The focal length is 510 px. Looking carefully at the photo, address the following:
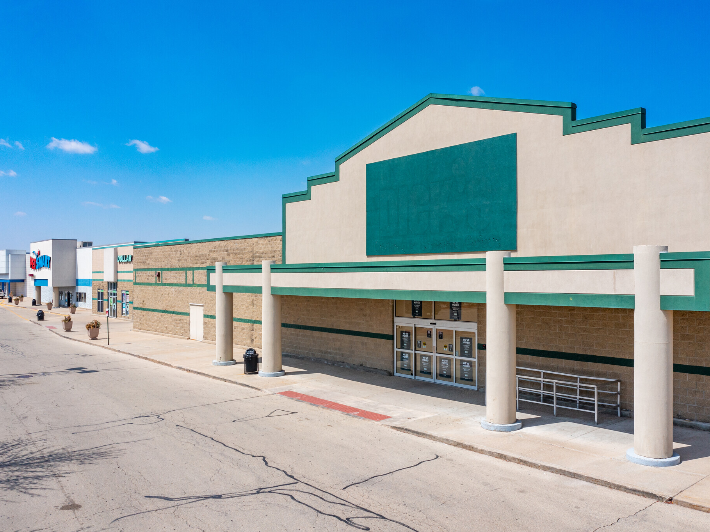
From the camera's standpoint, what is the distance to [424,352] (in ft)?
58.7

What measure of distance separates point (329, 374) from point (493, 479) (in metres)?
10.7

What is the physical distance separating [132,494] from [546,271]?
29.7 ft

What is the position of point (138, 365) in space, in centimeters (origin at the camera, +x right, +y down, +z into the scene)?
(-947, 436, 2230)

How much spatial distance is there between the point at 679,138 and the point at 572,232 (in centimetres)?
325

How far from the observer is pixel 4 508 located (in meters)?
8.12

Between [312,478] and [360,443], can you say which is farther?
[360,443]

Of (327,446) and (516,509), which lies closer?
(516,509)

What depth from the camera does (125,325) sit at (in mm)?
41886

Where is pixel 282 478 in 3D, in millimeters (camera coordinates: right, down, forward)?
(-1306, 3831, 9143)

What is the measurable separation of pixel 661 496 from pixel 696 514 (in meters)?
0.56

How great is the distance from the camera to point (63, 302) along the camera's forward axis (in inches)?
2547

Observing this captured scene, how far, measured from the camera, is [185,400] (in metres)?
15.4

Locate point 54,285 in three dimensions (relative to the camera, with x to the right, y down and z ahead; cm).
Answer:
(-3657, 239, 6218)

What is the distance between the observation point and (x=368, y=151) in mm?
19150

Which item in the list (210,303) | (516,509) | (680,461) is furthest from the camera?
(210,303)

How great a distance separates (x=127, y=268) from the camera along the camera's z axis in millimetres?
45033

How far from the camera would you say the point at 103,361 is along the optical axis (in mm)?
23672

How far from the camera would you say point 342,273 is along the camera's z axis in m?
15.9

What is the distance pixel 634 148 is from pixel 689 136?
3.85ft

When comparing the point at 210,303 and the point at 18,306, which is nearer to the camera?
the point at 210,303

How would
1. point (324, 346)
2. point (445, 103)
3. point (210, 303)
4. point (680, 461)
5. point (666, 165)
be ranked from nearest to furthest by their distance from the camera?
point (680, 461) → point (666, 165) → point (445, 103) → point (324, 346) → point (210, 303)

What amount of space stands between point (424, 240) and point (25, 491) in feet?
40.7
